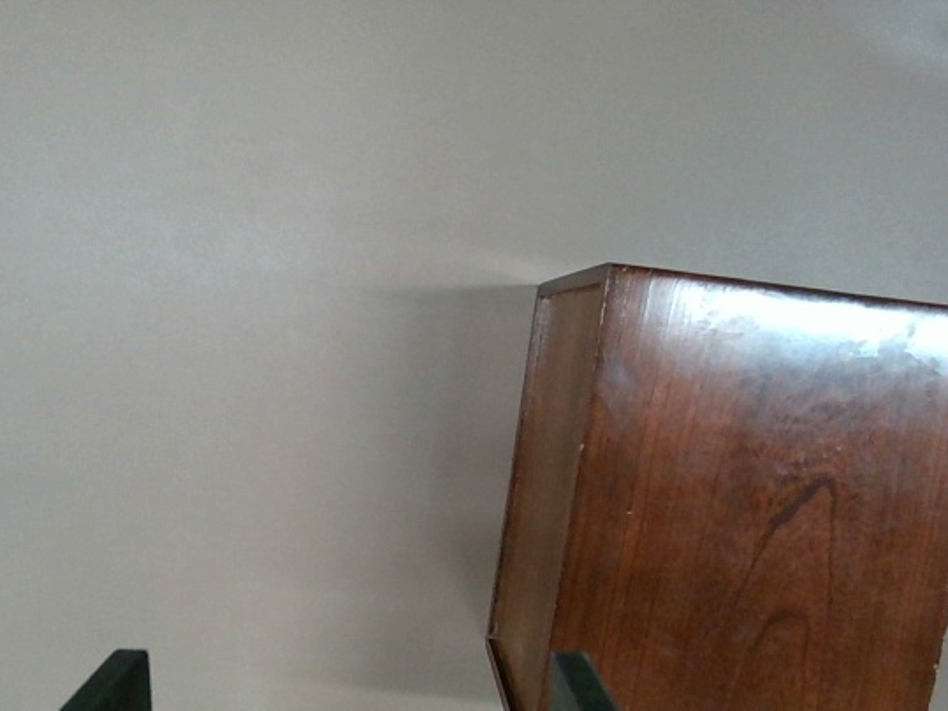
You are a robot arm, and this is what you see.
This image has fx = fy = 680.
> Please report the distance between the lens and the block. [cm] Reply in plain English.
Estimated at 43 centimetres.
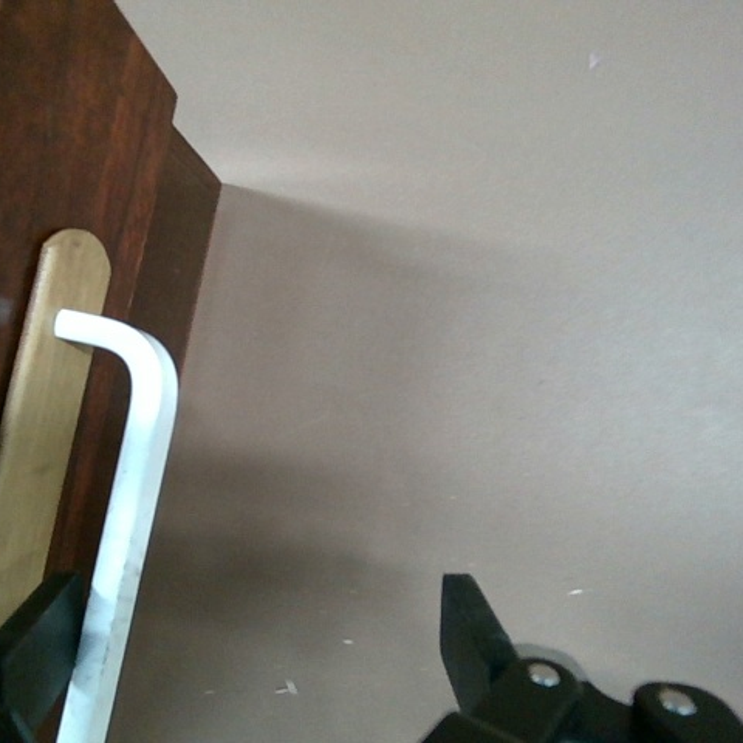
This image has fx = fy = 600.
> Please report the distance between the lens and the white handle. [cm] Reply in plain English.
Estimated at 14 centimetres.
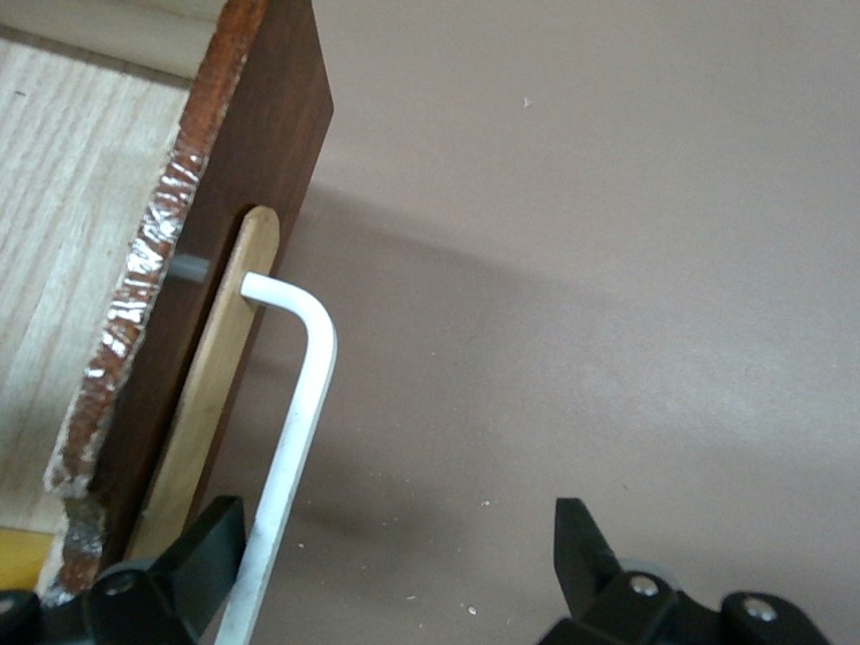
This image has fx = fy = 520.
> Please report the distance between the lens and the white handle. [cm] Reply in plain English.
Estimated at 15 centimetres.
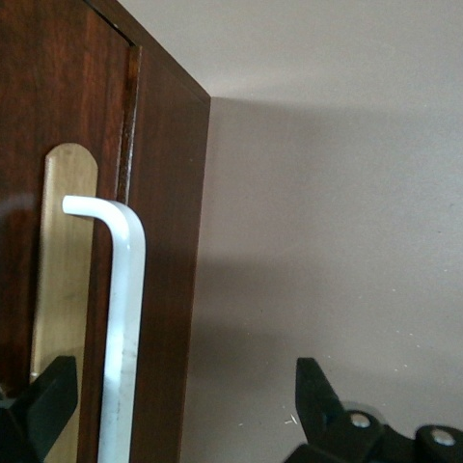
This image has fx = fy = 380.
> Please report the distance between the lens and the white handle. [cm] Reply in plain English.
Estimated at 14 centimetres.
